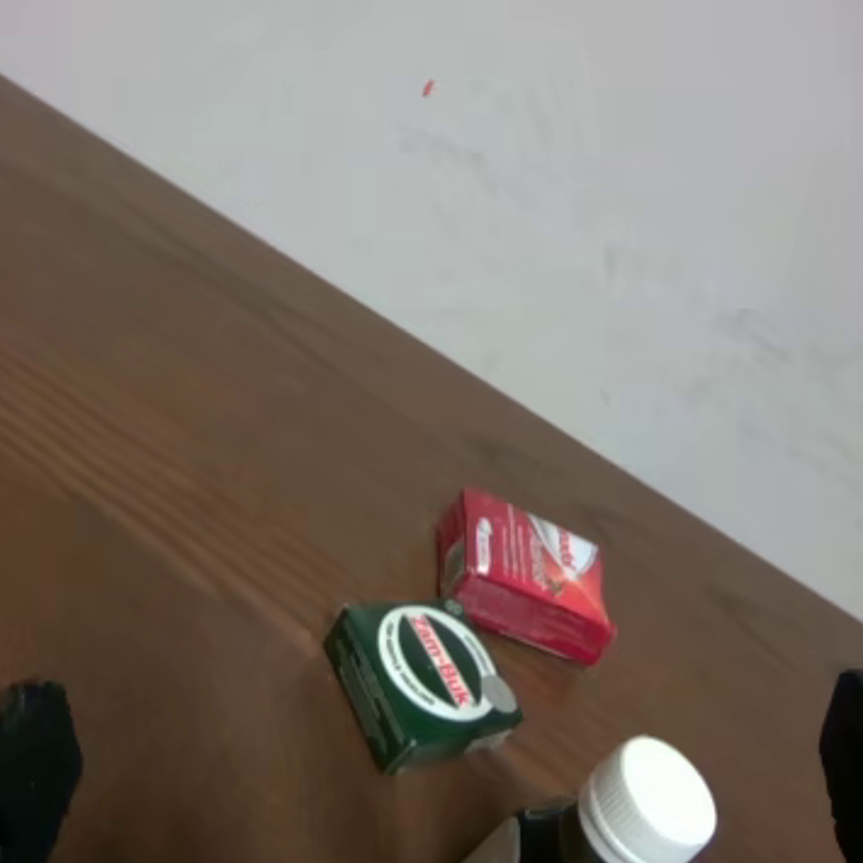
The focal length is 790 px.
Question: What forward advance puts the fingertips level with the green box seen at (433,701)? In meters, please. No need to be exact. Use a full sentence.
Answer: The remaining forward travel before the fingers are even with the green box seen at (433,701) is 0.16 meters.

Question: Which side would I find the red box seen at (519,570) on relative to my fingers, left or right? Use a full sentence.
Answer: To bring the tool in line with the red box seen at (519,570), nudge it right.

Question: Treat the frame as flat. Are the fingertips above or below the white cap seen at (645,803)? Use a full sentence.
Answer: The fingertips appear above the white cap seen at (645,803) in the frame.

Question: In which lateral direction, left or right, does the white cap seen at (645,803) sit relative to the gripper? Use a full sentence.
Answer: Measured against the claw, the white cap seen at (645,803) lies right.

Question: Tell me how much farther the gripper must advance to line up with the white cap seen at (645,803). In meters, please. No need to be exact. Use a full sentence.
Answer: Along the gripper's pointing direction, the white cap seen at (645,803) lies ahead of the fingertips by 0.06 meters.

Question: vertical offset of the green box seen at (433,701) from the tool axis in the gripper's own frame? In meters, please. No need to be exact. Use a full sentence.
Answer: In the gripper's own frame, the vertical correction needed to align with the green box seen at (433,701) is 0.15 meters down.

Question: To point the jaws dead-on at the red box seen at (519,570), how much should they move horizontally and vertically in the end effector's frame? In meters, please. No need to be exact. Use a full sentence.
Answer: The sideways and vertical offset from the gripper's axis to the red box seen at (519,570) is 0.04 meters right and 0.15 meters down.

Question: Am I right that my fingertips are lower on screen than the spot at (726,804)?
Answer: No.

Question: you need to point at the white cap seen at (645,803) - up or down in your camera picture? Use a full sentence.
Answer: In the wrist camera image, pointing straight at the white cap seen at (645,803) requires the gripper to move down.

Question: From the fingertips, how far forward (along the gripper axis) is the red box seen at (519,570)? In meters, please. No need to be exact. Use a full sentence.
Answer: Along the tool axis, the red box seen at (519,570) sits beyond the tool tip by 0.24 meters.

